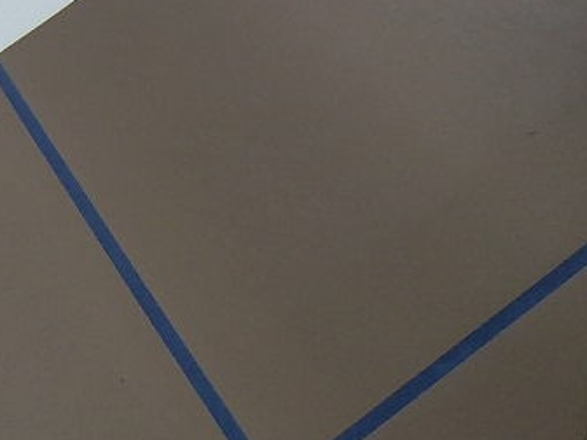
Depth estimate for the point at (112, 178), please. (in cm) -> 56.9
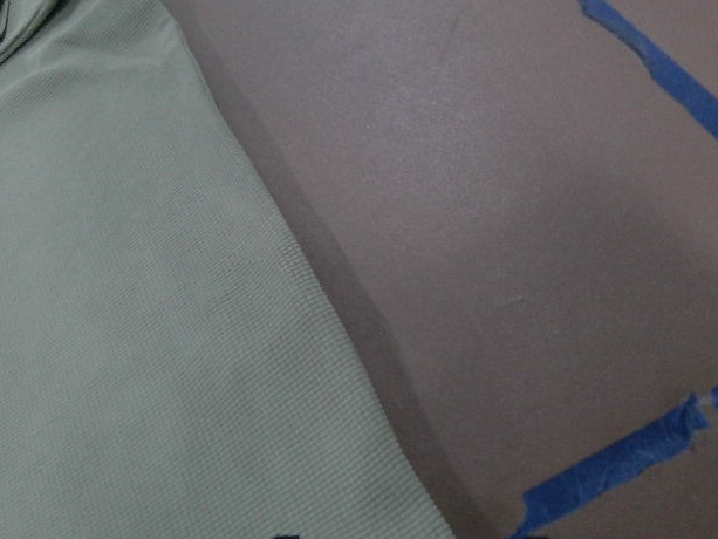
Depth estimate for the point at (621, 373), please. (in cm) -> 16.0
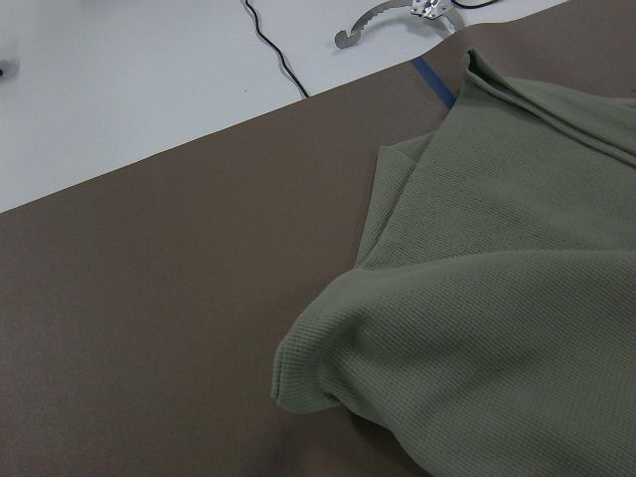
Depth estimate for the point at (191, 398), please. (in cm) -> 27.3
